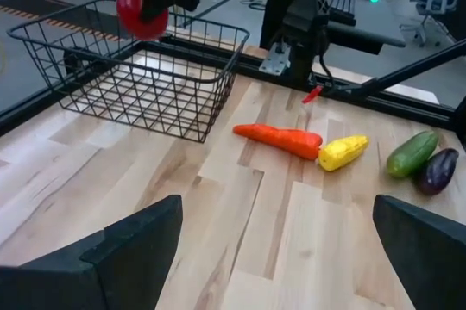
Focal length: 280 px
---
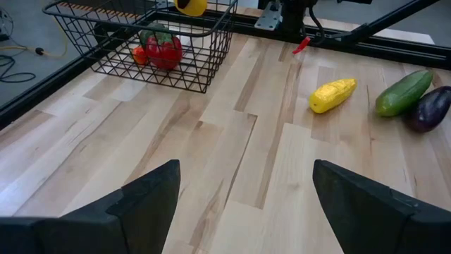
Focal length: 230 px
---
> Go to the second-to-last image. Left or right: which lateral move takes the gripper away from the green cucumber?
left
